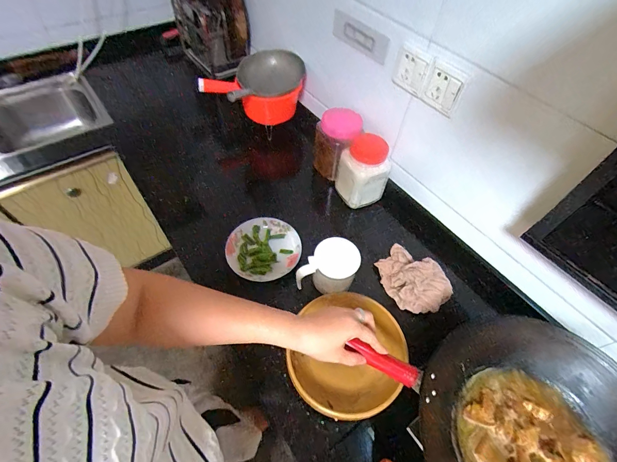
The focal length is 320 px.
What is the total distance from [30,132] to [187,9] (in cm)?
73.9

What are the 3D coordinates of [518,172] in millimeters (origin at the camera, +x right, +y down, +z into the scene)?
(431, -119, 660)

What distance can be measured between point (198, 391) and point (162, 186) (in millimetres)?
823

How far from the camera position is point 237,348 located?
0.64 metres

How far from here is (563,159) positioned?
58.5 centimetres

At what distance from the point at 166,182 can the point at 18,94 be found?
532 millimetres

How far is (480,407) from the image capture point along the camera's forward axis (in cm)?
52.5

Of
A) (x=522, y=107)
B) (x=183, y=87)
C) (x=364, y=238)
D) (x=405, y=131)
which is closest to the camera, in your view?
(x=522, y=107)

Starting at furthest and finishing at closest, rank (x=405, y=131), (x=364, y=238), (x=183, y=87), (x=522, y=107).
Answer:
1. (x=183, y=87)
2. (x=364, y=238)
3. (x=405, y=131)
4. (x=522, y=107)

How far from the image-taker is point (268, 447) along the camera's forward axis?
120.6 centimetres

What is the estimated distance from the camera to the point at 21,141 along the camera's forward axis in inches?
42.82

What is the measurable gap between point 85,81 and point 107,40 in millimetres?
171

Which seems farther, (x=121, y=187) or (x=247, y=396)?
(x=121, y=187)

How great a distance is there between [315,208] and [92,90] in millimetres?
931

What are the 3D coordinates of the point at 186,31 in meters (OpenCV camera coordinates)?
(-0.435, -0.713, 1.147)

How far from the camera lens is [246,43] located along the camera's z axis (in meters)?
1.13

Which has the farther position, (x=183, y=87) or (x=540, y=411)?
(x=183, y=87)

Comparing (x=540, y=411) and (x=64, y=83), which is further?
(x=64, y=83)

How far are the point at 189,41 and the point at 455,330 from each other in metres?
1.31

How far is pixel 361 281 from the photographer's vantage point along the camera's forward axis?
90.3 cm

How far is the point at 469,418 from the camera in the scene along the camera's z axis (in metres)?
0.52

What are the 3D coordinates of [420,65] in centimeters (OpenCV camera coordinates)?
(22.8, -33.8, 65.4)

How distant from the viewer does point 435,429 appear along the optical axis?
568mm
